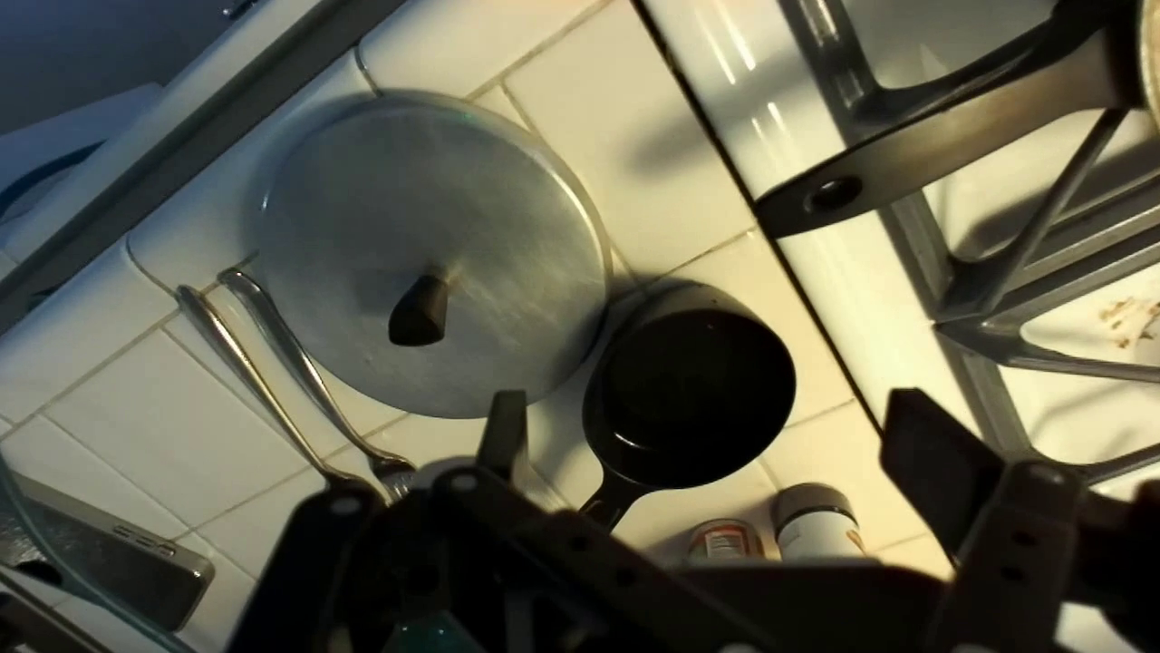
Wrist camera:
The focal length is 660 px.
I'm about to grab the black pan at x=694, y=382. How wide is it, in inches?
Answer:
3.8
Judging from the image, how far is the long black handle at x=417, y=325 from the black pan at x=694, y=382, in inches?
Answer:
5.0
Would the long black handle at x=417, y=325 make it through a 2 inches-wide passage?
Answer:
yep
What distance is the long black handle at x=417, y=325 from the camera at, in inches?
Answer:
10.2
